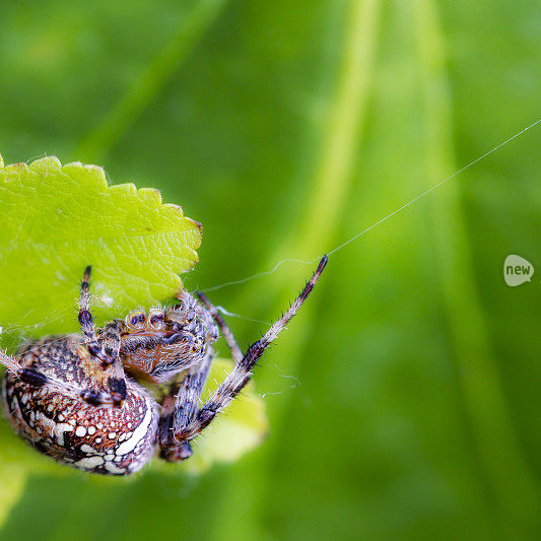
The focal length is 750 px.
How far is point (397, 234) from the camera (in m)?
0.059
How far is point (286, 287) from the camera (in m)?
0.058
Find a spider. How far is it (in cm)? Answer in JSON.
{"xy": [117, 375], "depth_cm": 4.7}
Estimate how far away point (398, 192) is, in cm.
5.8
